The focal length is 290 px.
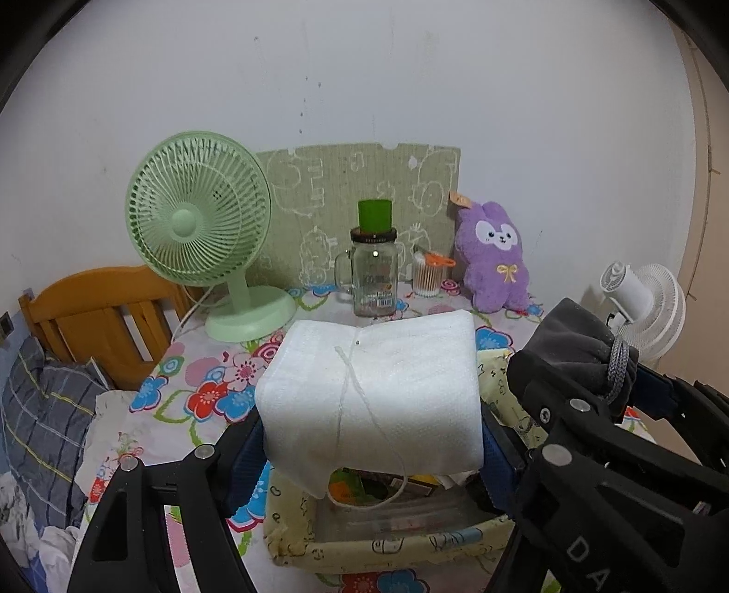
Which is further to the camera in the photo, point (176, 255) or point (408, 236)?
point (408, 236)

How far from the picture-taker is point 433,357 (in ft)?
0.331

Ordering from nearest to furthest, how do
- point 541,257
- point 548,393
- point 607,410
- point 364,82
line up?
point 607,410 → point 548,393 → point 364,82 → point 541,257

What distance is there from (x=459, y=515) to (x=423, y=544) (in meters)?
0.083

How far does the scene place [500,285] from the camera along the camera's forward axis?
1.479 feet

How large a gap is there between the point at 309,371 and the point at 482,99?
590mm

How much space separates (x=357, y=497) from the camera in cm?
17.9

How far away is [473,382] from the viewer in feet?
0.297

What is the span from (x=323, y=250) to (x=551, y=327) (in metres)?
0.495

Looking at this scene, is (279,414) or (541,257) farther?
(541,257)

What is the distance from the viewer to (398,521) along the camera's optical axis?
0.527 feet

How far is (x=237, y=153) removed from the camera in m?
0.280

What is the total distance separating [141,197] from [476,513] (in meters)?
0.479

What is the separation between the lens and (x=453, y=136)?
0.469 meters

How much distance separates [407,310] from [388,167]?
26.9cm

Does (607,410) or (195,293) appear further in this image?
(195,293)

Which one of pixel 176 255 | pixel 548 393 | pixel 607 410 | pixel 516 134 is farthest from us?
pixel 516 134

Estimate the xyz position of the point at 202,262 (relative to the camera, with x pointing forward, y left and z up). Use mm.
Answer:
(322, 208, 47)

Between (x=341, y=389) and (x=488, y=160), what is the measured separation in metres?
0.567

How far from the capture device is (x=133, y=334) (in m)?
0.591

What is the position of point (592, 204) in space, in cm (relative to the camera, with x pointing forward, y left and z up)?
(52.8, -57.6, 25.2)

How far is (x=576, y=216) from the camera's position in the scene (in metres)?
0.545

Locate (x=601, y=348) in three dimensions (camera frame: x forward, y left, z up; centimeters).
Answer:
(8.4, -9.5, -1.9)
